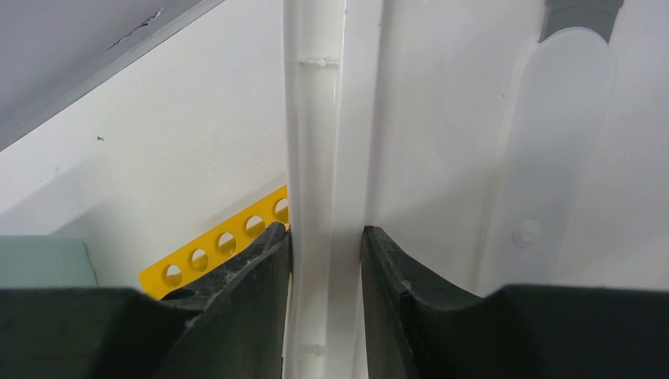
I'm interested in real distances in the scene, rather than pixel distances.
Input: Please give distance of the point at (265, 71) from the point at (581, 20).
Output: 336 millimeters
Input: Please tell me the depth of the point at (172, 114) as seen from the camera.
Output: 433 millimeters
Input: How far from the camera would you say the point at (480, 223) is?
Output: 152 millimeters
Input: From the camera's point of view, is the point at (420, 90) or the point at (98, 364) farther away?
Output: the point at (420, 90)
